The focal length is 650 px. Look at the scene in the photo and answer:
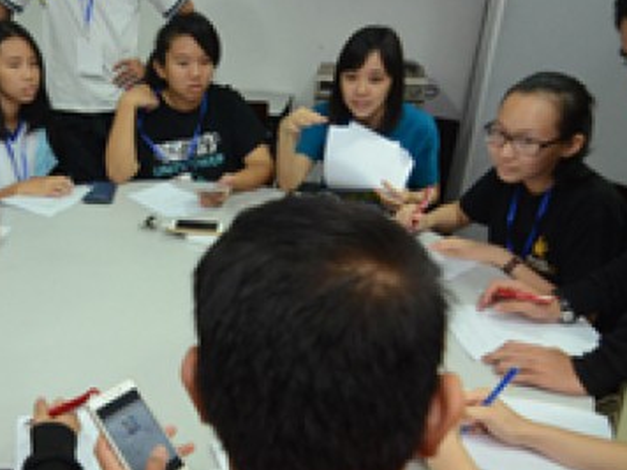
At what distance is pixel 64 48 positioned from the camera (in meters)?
2.70

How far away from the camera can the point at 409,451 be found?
66 centimetres

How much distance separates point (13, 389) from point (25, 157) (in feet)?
4.50

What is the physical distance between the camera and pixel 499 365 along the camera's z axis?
4.62 feet

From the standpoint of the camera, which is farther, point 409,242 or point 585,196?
point 585,196

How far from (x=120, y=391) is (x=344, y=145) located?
1291 mm

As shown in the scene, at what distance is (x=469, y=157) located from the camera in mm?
3599

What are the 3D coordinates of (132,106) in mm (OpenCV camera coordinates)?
(-652, -467, 2274)

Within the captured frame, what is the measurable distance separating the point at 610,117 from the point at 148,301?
2.49 m

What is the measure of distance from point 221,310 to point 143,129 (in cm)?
191

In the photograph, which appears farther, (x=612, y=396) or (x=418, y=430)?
(x=612, y=396)

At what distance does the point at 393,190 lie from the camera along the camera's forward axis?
2079mm

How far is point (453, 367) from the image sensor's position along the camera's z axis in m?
1.40

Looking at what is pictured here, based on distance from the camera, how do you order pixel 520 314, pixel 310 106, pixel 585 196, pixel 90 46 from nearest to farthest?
pixel 520 314, pixel 585 196, pixel 90 46, pixel 310 106

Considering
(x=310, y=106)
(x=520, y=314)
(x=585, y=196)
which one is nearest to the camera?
(x=520, y=314)

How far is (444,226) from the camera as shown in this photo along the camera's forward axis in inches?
90.6

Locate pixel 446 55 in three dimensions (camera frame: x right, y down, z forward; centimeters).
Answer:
(70, -101, 392)

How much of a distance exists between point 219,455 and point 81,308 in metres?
0.53

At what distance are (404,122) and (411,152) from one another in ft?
0.37

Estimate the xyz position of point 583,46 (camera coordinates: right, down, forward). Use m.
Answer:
(1.12, -0.82, 3.16)

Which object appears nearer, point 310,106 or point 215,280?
point 215,280

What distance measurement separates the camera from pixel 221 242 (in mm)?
669

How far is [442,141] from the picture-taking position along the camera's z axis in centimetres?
386
